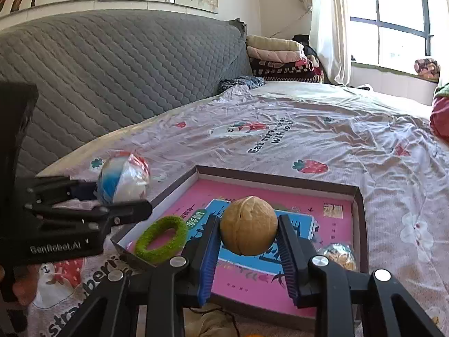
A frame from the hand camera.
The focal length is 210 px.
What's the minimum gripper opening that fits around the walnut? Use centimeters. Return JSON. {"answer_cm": 3.0}
